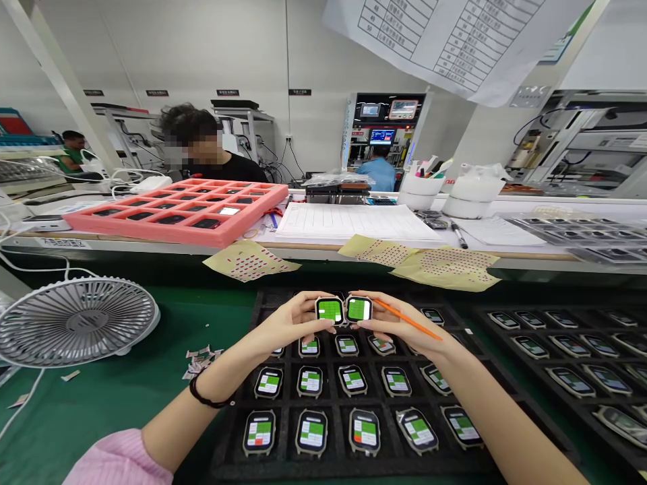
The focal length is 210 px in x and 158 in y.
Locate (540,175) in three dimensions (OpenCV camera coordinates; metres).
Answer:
(1.207, -0.493, 1.294)

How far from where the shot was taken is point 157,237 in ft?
1.130

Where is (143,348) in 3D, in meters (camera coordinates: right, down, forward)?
(-0.344, 0.269, 0.383)

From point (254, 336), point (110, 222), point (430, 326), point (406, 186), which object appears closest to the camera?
point (254, 336)

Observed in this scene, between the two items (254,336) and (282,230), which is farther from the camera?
(282,230)

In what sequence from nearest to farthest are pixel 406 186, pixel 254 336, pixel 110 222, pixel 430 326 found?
pixel 254 336 < pixel 430 326 < pixel 110 222 < pixel 406 186

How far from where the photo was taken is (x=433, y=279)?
429 millimetres

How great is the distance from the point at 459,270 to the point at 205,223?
1.539 ft

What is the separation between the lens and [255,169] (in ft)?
3.638

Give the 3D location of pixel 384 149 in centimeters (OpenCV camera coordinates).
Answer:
(63.2, -129.0, 230.8)

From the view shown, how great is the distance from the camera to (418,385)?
345 mm

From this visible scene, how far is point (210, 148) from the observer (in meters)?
1.086

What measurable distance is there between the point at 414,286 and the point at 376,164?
7.086 feet

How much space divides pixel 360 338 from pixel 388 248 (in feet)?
0.776

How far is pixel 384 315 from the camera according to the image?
32.0cm

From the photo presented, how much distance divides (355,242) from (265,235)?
162 mm

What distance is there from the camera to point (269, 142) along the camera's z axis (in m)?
2.855

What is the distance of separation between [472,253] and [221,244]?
0.421 meters

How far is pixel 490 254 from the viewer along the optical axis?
385 millimetres

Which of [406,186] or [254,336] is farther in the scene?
[406,186]

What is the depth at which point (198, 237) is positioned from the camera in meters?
0.328

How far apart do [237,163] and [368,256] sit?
40.73 inches

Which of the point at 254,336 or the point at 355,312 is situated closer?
the point at 254,336
